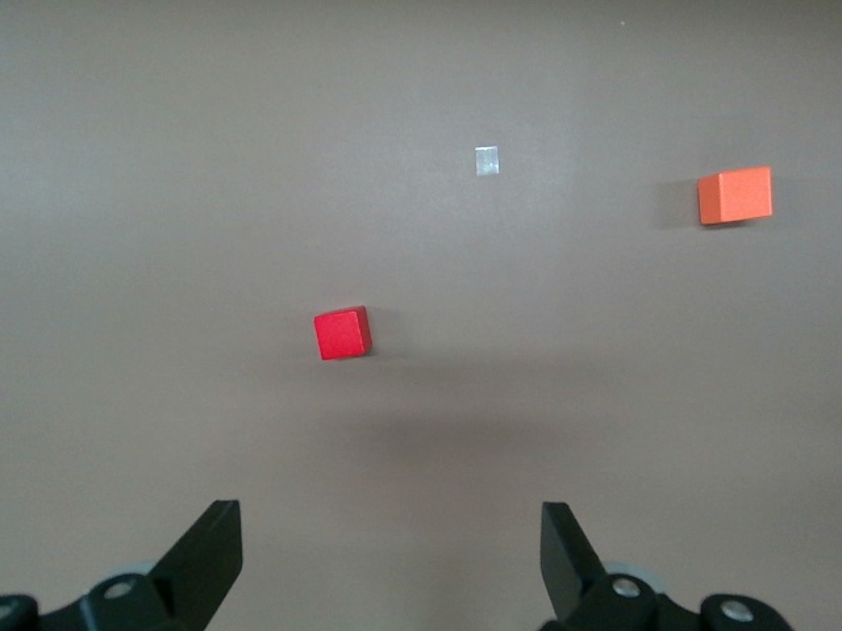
The orange block at [732, 196] sits 51.0 centimeters from the camera.
From where the picture was taken, the red block at [344, 334] is about 55.4 centimeters away.
The distance separating the red block at [344, 334] and the orange block at [732, 196] is roughly 42.4 centimeters.
Measured across, the red block at [344, 334] comes to 5.7 centimeters.
